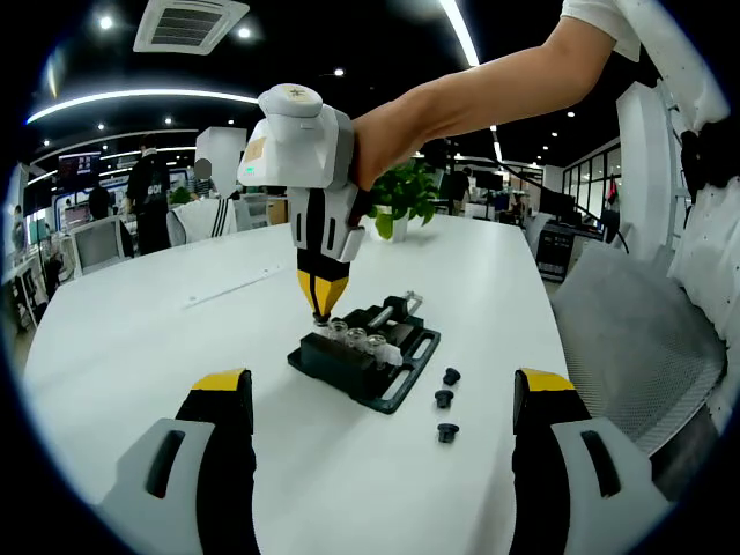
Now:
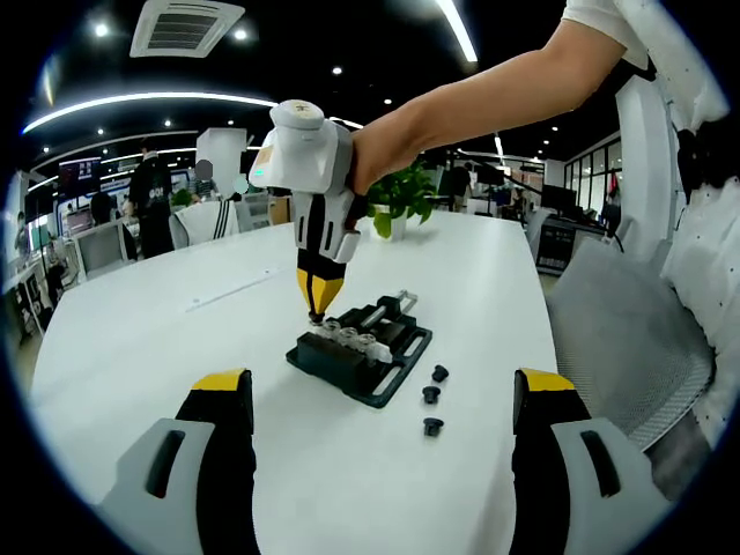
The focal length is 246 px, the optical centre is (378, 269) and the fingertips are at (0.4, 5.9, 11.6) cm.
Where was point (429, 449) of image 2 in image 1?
[442, 455]
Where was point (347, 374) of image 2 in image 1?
[354, 377]
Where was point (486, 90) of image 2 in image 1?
[492, 80]
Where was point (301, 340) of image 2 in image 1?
[304, 341]
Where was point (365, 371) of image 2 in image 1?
[374, 374]
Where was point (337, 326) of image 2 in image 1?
[343, 327]
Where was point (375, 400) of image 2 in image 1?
[384, 405]
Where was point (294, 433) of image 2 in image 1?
[297, 439]
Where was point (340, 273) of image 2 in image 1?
[344, 272]
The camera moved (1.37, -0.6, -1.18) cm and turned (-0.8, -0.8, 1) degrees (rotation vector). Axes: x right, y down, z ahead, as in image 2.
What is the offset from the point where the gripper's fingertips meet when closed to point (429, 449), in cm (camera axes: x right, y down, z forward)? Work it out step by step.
Match in image 1: (442, 455)
Lens distortion: too large to triangulate
Depth ≈ 16.7 cm
Right of the camera ≈ 4.4 cm
Down from the camera ≈ 15.6 cm
From the fingertips = (right, down, depth) - fingertips = (4.4, 15.6, 16.7) - (0.4, 5.9, 11.6) = (4.0, 9.7, 5.1) cm
Would the fingertips close on that exact spot? no
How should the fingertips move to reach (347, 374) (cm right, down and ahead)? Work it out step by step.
Match in image 1: (354, 377)
Lens distortion: too large to triangulate
Depth ≈ 22.1 cm
Right of the camera ≈ -3.0 cm
Down from the camera ≈ 10.1 cm
From the fingertips = (right, down, depth) - fingertips = (-3.0, 10.1, 22.1) - (0.4, 5.9, 11.6) = (-3.4, 4.2, 10.5) cm
Would the fingertips close on that exact spot? no
